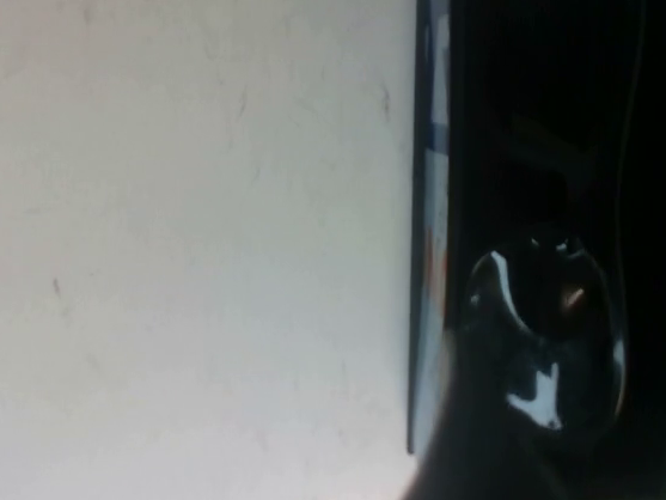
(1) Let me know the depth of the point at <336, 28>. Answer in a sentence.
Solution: The point at <336, 28> lies at roughly 200 mm from the camera.
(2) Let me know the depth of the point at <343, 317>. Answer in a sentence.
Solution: The point at <343, 317> lies at roughly 214 mm from the camera.
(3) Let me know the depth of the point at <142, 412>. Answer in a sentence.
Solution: The point at <142, 412> lies at roughly 218 mm from the camera.
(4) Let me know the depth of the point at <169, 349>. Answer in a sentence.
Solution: The point at <169, 349> lies at roughly 214 mm from the camera.
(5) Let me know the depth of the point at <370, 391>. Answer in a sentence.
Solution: The point at <370, 391> lies at roughly 218 mm from the camera.
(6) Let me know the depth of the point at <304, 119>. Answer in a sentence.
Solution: The point at <304, 119> lies at roughly 204 mm from the camera.
